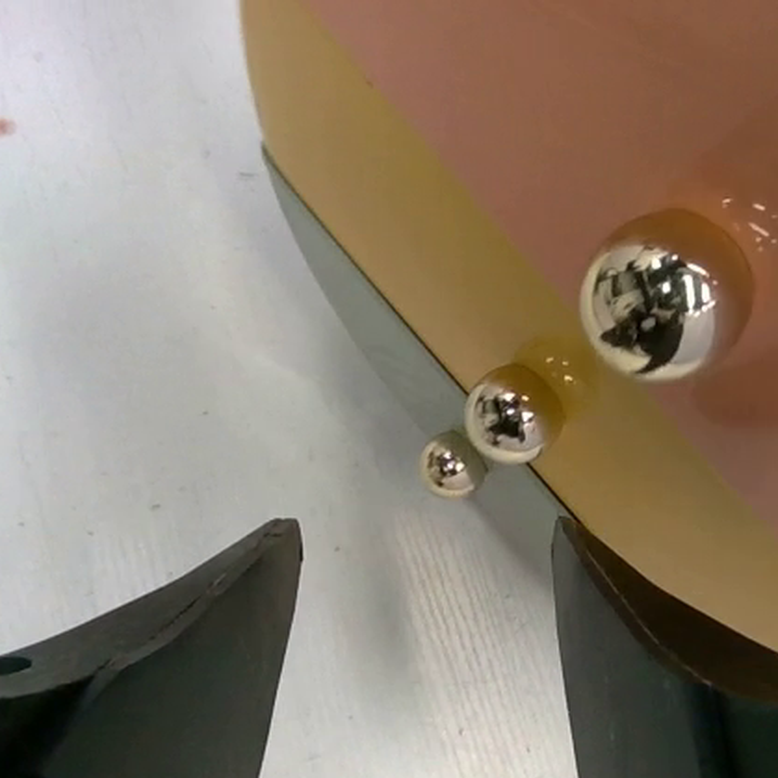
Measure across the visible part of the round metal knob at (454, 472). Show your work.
True size ≈ 2.1 cm
Edge pixels: (431, 441), (470, 493)
Size in pixels = √((470 − 431)² + (493 − 441)²) = 65 px
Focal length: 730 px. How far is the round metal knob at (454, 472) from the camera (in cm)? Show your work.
Distance = focal length × true size / size in pixels = 730 × 2.1 / 65 = 23.6 cm
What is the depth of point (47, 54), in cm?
30.3
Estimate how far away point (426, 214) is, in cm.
16.1
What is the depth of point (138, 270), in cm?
29.4
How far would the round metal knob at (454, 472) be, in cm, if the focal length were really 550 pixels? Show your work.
Distance = focal length × true size / size in pixels = 550 × 2.1 / 65 = 17.8 cm
